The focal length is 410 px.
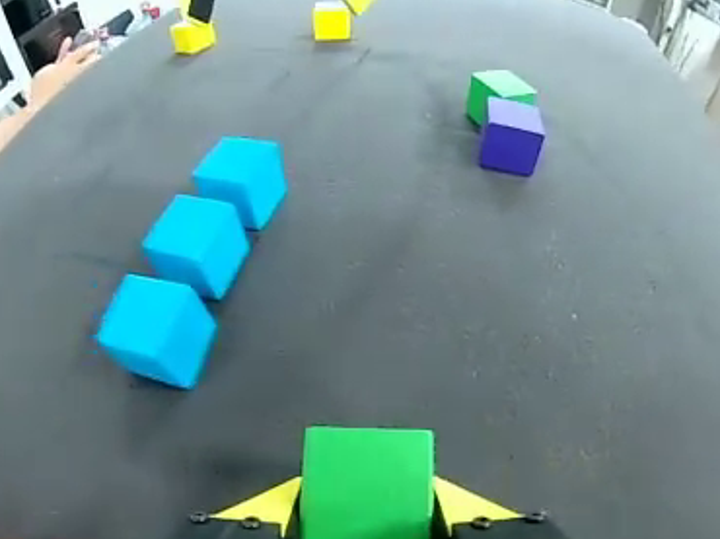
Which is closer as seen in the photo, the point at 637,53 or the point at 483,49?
the point at 483,49

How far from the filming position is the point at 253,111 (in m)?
0.256

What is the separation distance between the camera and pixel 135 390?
0.476 ft

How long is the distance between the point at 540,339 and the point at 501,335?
0.057ft

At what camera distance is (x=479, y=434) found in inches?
5.23

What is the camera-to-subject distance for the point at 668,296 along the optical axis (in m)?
0.166

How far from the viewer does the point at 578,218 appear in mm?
194

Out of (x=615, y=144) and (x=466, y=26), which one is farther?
(x=466, y=26)

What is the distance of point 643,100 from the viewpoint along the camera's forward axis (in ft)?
0.949

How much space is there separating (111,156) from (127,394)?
182 mm

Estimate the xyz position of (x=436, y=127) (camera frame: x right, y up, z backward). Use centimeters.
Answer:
(4.6, 8.8, -23.9)

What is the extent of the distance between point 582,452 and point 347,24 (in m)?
0.356

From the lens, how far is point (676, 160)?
0.774 ft

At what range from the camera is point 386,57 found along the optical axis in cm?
30.2

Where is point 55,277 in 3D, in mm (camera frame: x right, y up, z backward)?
(-169, 2, -182)

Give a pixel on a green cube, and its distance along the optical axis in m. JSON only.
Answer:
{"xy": [368, 493], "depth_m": 0.081}

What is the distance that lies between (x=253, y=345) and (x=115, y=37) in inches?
85.86

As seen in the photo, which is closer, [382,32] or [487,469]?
[487,469]
